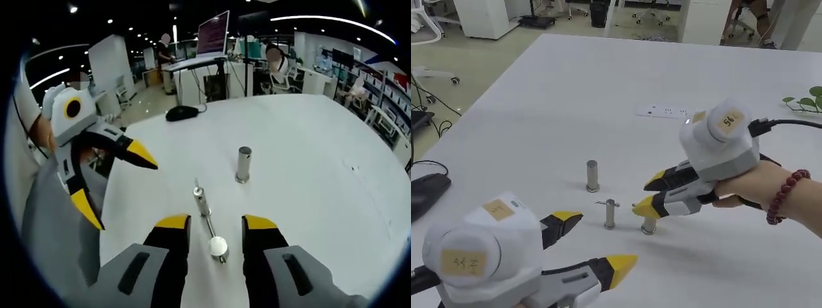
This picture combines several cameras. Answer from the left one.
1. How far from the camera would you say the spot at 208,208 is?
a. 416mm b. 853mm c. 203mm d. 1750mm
c
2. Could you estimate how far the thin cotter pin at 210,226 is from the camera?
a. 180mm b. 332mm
a
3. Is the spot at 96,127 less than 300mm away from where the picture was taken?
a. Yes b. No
a
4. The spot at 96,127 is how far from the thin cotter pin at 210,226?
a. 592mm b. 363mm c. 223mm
c
